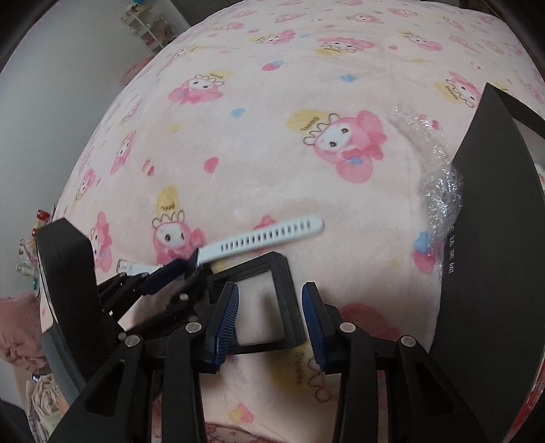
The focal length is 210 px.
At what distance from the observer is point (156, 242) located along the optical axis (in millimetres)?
194

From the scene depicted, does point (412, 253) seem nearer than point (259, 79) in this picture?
Yes

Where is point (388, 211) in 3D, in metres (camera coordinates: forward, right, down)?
(0.136, 0.087, -0.016)

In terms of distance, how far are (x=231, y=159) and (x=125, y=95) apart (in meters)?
0.601

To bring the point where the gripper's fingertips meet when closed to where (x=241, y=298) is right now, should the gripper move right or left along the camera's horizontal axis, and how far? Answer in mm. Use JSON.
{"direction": "left", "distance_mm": 22}

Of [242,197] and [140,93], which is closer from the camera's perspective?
[242,197]

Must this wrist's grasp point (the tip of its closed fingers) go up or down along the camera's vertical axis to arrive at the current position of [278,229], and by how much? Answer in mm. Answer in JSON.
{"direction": "up", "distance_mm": 40}

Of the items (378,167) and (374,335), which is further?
(378,167)

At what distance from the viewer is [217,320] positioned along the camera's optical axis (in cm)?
8.4

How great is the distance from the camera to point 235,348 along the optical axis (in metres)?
0.139

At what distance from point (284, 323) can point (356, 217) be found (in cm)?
8.9

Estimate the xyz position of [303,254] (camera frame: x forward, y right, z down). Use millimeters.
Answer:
(147, 24, 15)

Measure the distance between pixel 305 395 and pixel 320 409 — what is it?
0.64 inches

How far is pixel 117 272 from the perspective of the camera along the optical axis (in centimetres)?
20.5

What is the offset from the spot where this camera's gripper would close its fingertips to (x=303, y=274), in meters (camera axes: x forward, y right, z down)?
(0.013, 0.022, -0.008)

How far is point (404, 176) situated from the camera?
138mm

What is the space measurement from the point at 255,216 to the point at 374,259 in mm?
95

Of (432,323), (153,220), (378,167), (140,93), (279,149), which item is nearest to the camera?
(432,323)

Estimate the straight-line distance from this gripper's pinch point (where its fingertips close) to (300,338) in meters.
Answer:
0.039

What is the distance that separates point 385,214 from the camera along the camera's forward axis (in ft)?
0.446

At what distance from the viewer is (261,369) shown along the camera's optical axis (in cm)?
13.1

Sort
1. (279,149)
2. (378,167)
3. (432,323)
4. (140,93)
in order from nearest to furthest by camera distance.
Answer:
(432,323), (378,167), (279,149), (140,93)

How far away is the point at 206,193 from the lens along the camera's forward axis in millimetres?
186

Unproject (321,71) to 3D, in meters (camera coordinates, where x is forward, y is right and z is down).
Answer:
(0.196, 0.063, -0.200)

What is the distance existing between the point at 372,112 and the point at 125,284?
270 millimetres

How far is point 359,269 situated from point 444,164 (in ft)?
0.394

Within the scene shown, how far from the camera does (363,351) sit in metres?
0.060
